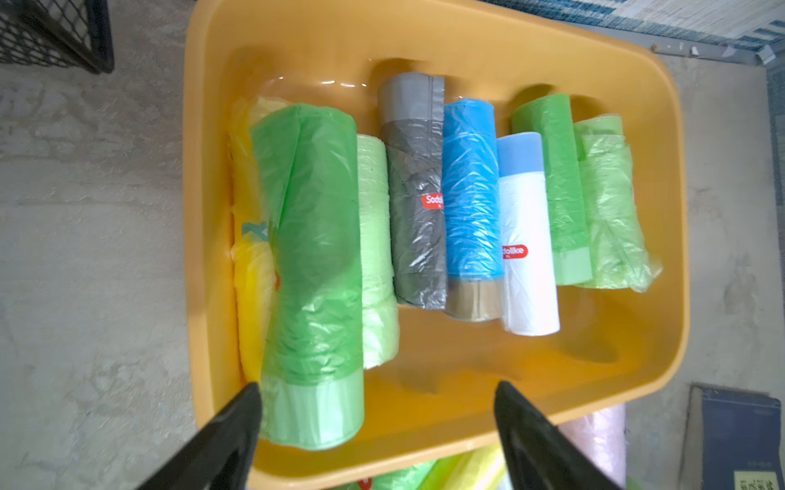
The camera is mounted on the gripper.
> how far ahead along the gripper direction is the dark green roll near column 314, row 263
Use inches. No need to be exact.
Around 2 in forward.
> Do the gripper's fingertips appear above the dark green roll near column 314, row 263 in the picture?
No.
